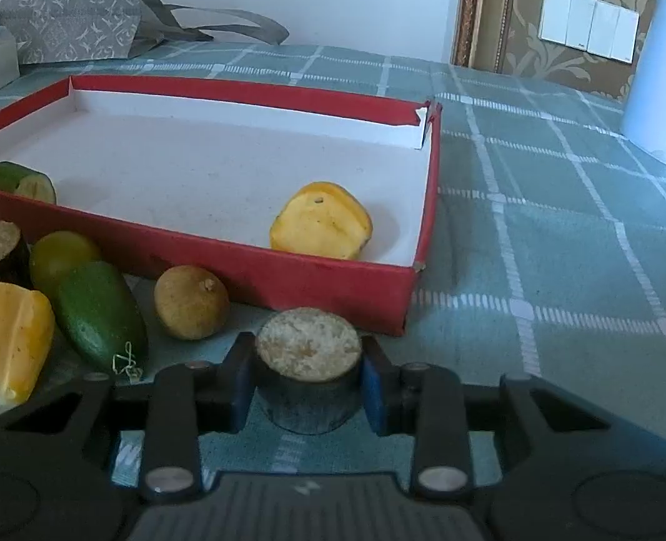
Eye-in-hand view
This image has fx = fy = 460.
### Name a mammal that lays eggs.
The platypus is a mammal that lays eggs.

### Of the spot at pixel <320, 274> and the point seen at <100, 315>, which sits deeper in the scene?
the spot at pixel <320, 274>

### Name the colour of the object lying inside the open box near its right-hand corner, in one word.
Yellow

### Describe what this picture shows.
A black gripper holds a short dark cylinder with a pale top on a checked cloth, beside several fruit-like or vegetable-like objects and a shallow red box with a white inside.

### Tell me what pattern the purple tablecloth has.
The tablecloth is blue-green, with pale crossing lines.

